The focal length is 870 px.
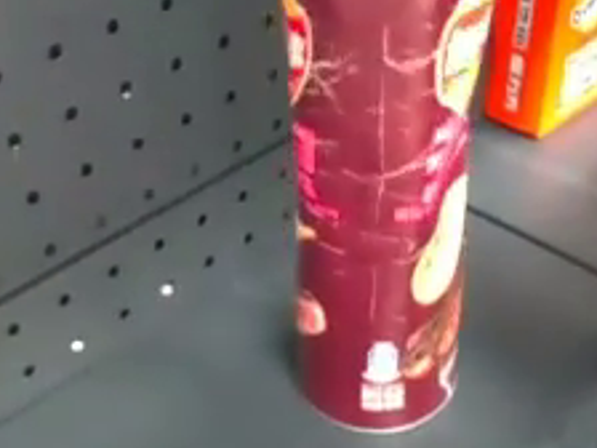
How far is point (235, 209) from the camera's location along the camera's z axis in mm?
412

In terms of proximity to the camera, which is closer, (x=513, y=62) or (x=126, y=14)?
(x=126, y=14)

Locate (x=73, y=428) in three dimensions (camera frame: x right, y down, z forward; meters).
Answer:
(-0.093, 0.084, 0.348)

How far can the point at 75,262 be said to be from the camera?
0.358m

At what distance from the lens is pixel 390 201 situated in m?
0.287

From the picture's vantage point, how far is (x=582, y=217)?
45.9 cm

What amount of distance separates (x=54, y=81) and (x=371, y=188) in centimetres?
12.5

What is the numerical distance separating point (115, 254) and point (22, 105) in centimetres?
8.1

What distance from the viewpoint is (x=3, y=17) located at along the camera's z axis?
0.981 ft

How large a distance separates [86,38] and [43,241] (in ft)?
0.262

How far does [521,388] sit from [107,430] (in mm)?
171

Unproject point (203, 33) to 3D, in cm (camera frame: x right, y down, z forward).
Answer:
(-3.9, -7.6, 36.3)

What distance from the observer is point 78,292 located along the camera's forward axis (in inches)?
14.29

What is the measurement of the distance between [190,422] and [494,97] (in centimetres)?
26.6

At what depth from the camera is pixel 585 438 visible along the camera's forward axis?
0.338 meters

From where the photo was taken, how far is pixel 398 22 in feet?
0.836

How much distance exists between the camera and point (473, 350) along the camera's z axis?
0.382 meters

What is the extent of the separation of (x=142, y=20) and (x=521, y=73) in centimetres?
23.2

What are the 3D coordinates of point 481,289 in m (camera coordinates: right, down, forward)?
(0.085, 0.032, 0.415)
